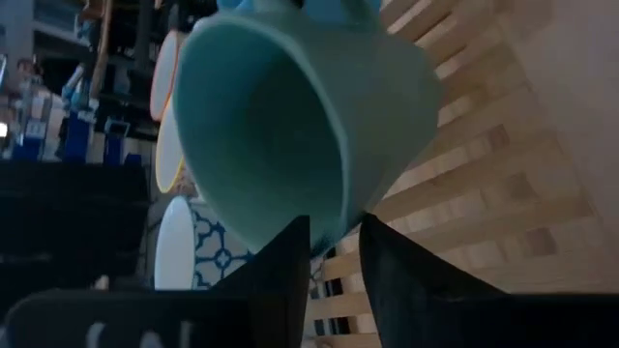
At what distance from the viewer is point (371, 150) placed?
92 mm

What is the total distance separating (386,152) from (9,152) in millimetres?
4334

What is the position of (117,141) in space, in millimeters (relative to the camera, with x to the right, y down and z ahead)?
(-2256, -415, 3605)

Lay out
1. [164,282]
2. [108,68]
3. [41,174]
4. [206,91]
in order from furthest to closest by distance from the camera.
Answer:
[108,68] → [41,174] → [164,282] → [206,91]

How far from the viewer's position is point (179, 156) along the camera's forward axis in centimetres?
22.2

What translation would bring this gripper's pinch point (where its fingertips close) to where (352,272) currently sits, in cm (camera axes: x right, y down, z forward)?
(1.9, 4.9, 11.4)

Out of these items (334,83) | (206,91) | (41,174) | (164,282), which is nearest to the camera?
(334,83)

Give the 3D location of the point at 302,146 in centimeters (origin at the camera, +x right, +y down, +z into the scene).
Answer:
(-0.5, -1.5, 14.8)

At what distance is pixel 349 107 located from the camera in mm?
83

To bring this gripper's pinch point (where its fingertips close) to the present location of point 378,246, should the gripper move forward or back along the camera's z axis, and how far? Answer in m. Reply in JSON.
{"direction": "back", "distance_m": 0.025}

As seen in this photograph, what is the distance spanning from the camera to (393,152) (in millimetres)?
107

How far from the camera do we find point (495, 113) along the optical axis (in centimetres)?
16.0

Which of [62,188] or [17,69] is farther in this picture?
[17,69]

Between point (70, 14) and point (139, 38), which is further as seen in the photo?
point (70, 14)

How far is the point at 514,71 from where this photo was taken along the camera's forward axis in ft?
0.511

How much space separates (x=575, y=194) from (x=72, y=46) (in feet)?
15.778

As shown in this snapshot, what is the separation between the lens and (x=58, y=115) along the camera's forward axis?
346.7 centimetres

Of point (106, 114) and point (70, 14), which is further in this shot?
point (70, 14)

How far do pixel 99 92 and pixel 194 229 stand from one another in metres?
3.823

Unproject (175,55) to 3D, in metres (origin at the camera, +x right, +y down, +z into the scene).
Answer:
(-0.117, -0.104, 0.266)

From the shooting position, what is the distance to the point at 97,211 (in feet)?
8.600

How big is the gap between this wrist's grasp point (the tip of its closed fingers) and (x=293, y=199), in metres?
0.037

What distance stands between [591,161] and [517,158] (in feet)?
0.089

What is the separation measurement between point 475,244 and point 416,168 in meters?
0.055

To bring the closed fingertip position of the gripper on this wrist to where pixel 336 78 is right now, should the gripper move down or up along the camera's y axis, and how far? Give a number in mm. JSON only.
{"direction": "up", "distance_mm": 45}

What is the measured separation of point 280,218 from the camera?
0.135 m
